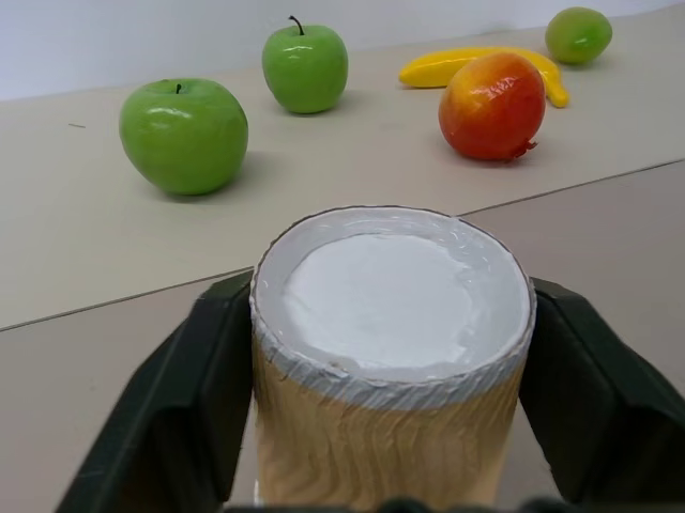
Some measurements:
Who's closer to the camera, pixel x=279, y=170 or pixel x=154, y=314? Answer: Pixel x=154, y=314.
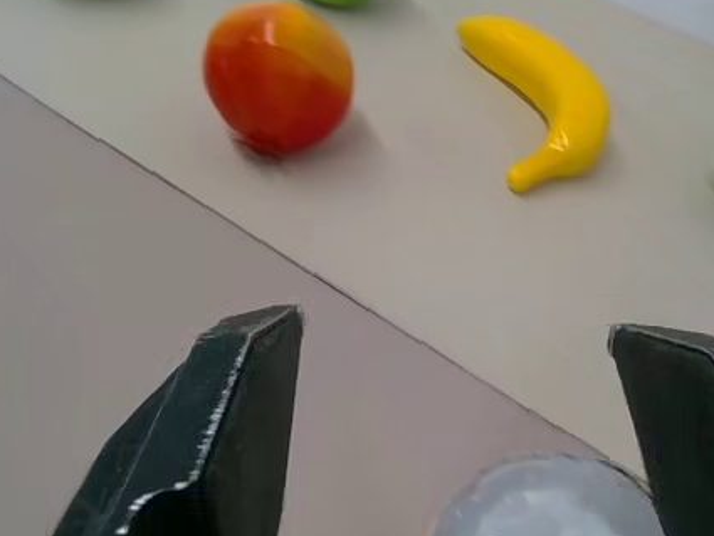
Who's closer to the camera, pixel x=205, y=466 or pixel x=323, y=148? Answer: Pixel x=205, y=466.
